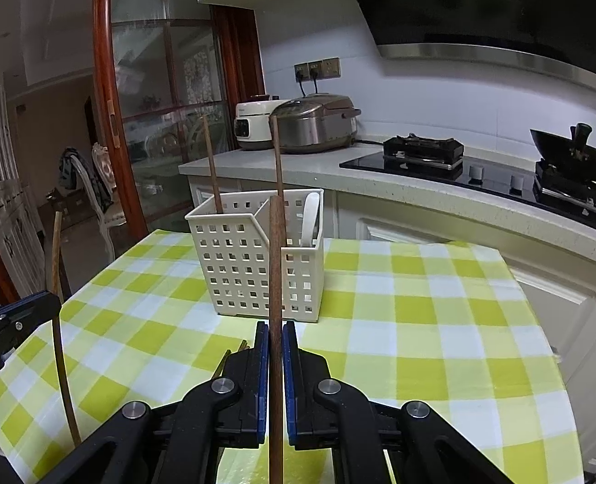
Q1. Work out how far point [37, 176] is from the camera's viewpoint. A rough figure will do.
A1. about 324cm

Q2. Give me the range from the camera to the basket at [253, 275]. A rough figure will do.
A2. about 33cm

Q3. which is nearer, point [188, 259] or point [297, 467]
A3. point [297, 467]

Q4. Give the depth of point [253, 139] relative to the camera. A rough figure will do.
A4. about 117cm

